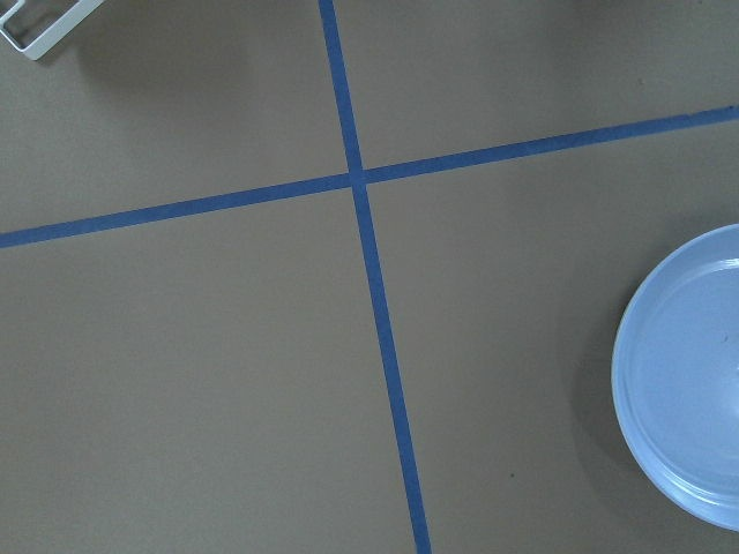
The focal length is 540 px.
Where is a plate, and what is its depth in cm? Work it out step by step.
Position in the image: (693, 382)
Edges: (674, 251), (674, 502)
Apparent size = 502 - 251 = 251 px
Real size ~ 16.4 cm
Depth = focal length * real size / apparent size = 540 * 16.4 / 251 = 35.3 cm
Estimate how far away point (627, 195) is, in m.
0.365
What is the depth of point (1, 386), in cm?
35.6
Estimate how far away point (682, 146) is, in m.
0.366
